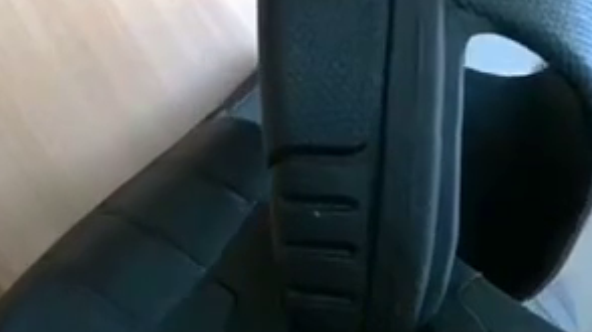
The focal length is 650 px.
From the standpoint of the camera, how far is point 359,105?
6.9 cm

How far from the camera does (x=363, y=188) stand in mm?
69

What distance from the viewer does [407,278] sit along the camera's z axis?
2.65 inches

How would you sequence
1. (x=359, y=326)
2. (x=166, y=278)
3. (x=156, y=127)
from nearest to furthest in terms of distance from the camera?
(x=359, y=326), (x=166, y=278), (x=156, y=127)

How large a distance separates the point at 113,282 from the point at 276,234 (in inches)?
4.40

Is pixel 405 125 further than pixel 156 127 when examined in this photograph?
No

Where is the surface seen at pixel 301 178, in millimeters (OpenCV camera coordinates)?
(0, 1, 71)

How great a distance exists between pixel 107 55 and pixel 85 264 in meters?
0.09

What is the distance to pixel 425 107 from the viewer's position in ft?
0.22

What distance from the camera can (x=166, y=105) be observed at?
0.25m

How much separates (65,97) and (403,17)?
0.18 m

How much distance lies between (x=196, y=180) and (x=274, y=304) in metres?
0.12

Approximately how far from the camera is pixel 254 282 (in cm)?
7.5

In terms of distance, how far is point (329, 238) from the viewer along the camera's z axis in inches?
2.72

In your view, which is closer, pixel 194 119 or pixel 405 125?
pixel 405 125

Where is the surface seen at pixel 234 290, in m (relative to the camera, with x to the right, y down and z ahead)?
(-0.007, 0.014, 0.073)

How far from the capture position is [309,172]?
0.231 ft

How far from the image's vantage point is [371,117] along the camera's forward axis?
6.9cm

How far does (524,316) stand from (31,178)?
17.4cm

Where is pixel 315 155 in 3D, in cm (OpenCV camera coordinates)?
(0.2, -0.1, 7.1)

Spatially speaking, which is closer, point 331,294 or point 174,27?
point 331,294

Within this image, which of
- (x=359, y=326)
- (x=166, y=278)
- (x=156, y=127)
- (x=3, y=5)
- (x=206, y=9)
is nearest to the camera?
(x=359, y=326)
